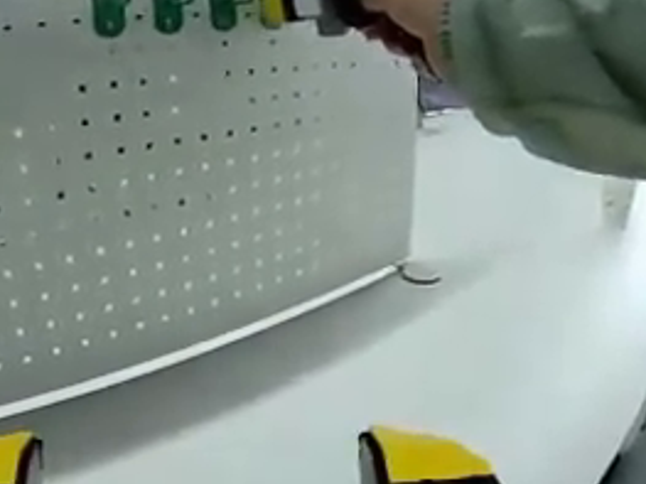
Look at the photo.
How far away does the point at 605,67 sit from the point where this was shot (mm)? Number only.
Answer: 236
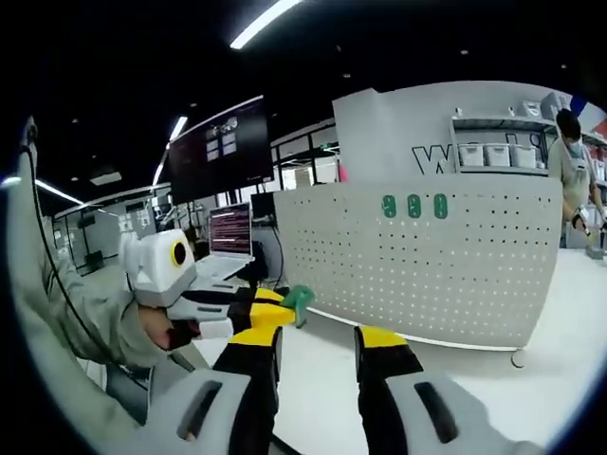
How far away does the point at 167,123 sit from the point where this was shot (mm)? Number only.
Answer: 2232
